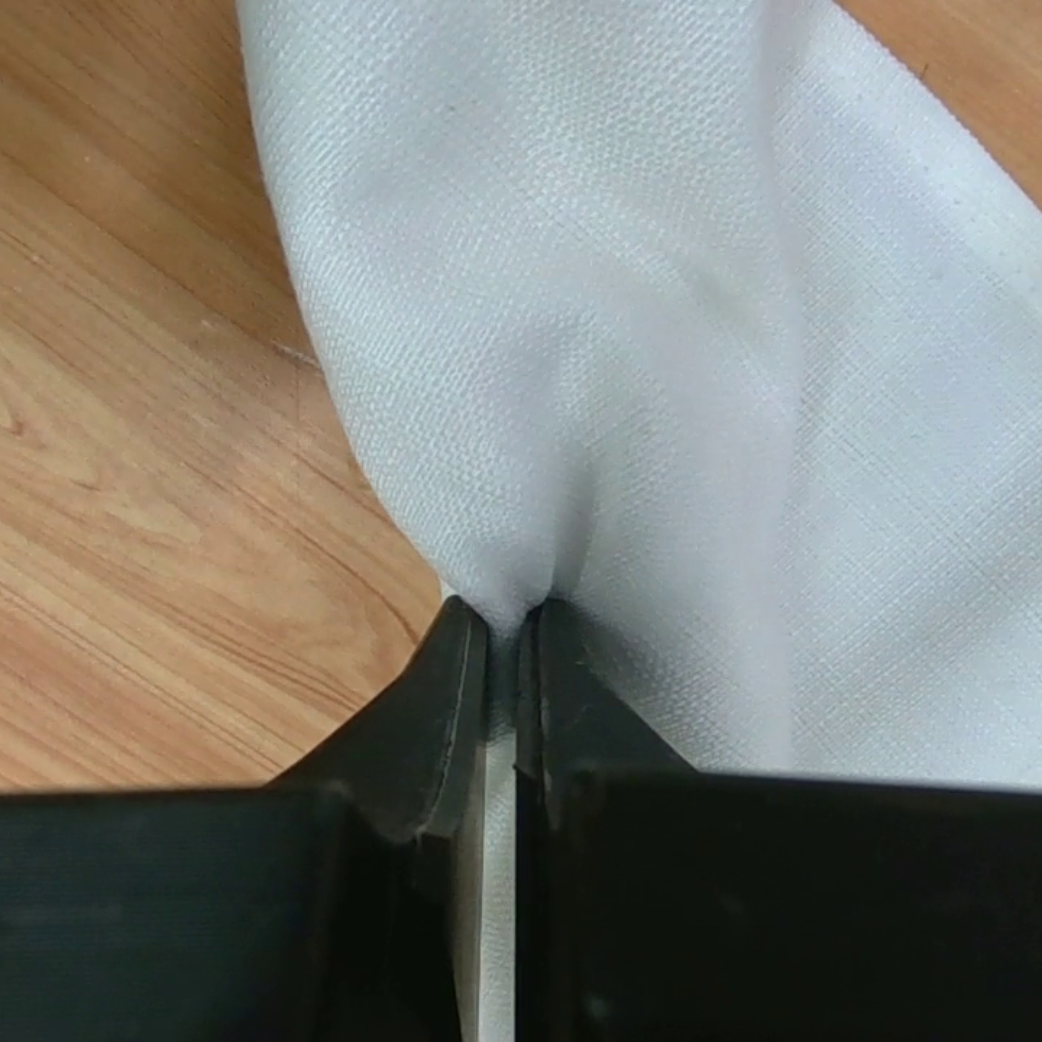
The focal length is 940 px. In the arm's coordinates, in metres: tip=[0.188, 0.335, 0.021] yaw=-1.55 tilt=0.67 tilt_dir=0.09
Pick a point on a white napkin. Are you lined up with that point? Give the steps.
White napkin: at (764, 403)
Spot straight below the gripper: (499, 606)
Error right in the picture ≈ 0.042 m
Error up in the picture ≈ 0.034 m
Picture right, in the arm's axes = (cos(yaw), sin(yaw)) = (cos(-1.55), sin(-1.55)) = (0.021, -1.000)
Picture up, in the arm's axes = (-sin(yaw), cos(yaw)) = (1.000, 0.021)
Move = error right × picture right + error up × picture up = 0.042 × (0.021, -1.000) + 0.034 × (1.000, 0.021) = (0.035, -0.041) m
Target = tip + move = (0.188, 0.335) + (0.035, -0.041) = (0.223, 0.294) m
Length of the move = √(0.035² + (-0.041)²) = 0.054 m
Lined up (within 0.02 m)? 0.054 ≥ 0.02, so no
